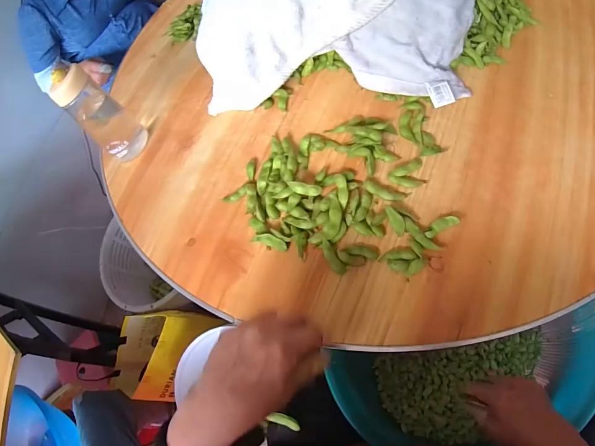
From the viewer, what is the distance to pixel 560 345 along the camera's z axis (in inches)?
18.35

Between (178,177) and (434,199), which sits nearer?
(434,199)

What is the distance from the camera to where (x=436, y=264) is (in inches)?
14.47

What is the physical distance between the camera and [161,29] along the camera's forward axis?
752 millimetres

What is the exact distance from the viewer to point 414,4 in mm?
403

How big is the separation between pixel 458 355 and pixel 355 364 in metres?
0.16

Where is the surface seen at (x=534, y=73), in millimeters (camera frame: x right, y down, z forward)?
(319, -208, 417)

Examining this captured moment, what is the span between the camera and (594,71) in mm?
389

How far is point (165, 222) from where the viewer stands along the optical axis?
505mm

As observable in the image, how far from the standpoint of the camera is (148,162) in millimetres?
564

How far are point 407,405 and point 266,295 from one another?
0.951 ft

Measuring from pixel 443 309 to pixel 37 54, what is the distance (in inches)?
44.18

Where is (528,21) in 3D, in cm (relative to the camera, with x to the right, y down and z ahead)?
(34.6, -31.7, 44.6)

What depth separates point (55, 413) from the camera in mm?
625

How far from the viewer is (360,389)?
51.3 cm

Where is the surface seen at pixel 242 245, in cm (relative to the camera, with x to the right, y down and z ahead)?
(-6.5, 2.7, 44.9)

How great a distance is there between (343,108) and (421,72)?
0.375 ft

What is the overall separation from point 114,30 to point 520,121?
40.30 inches

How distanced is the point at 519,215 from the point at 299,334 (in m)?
0.26
